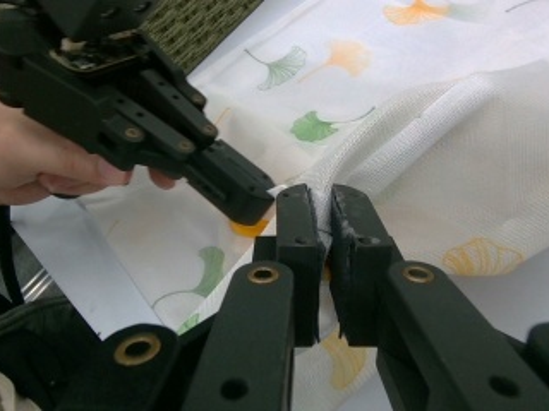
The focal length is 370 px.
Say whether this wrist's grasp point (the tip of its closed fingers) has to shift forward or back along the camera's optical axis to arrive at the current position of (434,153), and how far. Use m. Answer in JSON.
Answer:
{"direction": "forward", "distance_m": 0.025}

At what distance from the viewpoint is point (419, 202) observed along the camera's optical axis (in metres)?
0.15

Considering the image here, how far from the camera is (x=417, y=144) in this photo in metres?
0.12

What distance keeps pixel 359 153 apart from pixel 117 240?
21.4 cm

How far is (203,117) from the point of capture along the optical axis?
0.19m

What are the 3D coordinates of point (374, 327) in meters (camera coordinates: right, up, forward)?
(0.022, -0.027, 0.080)

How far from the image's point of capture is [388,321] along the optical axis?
73 millimetres

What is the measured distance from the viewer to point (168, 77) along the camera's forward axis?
19.4cm

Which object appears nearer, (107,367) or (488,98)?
(107,367)

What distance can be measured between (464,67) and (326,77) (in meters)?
0.10

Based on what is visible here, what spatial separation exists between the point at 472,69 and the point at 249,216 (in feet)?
0.63

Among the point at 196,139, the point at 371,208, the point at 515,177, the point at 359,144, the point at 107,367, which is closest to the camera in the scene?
the point at 107,367

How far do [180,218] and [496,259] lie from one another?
19.8 cm

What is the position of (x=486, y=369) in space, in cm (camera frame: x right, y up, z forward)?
(2.9, -2.2, 4.8)

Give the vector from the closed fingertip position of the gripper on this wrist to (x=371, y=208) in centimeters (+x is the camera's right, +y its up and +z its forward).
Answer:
(0.9, 0.6, -1.8)

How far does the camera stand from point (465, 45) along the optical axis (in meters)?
0.26

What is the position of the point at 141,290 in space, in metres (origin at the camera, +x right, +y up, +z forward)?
(-0.085, -0.055, 0.245)

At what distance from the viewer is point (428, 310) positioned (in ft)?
0.20

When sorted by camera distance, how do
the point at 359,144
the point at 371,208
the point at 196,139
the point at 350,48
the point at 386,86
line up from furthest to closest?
the point at 350,48
the point at 386,86
the point at 196,139
the point at 359,144
the point at 371,208

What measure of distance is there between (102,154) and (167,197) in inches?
4.79

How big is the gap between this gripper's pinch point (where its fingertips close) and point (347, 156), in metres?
0.03

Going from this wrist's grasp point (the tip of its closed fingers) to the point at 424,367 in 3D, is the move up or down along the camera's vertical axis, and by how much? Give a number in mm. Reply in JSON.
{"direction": "down", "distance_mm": 19}

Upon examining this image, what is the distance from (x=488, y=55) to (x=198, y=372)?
28.6 cm

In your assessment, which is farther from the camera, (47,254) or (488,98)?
(47,254)

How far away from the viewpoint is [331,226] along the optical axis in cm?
10.3

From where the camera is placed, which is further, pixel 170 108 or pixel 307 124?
pixel 307 124

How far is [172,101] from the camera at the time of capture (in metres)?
0.18
